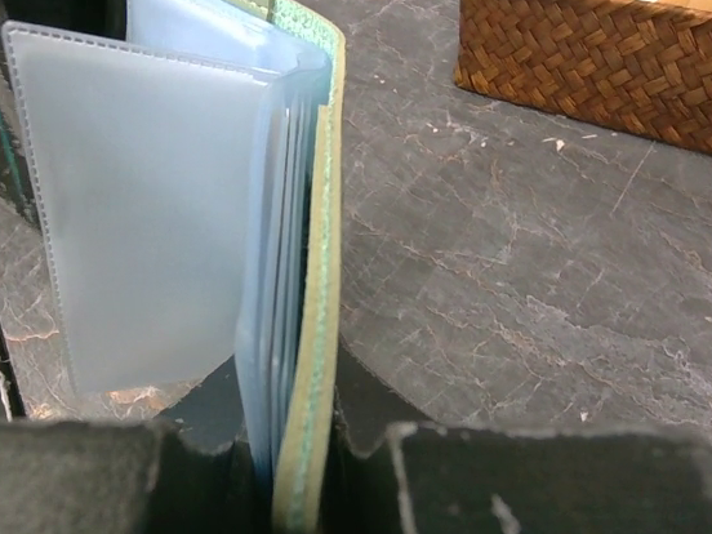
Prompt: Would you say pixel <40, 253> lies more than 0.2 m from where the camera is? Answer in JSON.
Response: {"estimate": true}

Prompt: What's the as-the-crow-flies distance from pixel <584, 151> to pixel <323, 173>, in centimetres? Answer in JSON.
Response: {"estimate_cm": 27.8}

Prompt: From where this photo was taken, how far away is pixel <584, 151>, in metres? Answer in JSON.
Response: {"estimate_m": 0.328}

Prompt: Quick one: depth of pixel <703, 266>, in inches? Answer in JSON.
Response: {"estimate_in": 11.1}

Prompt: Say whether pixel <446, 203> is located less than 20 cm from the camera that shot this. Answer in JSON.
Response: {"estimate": false}

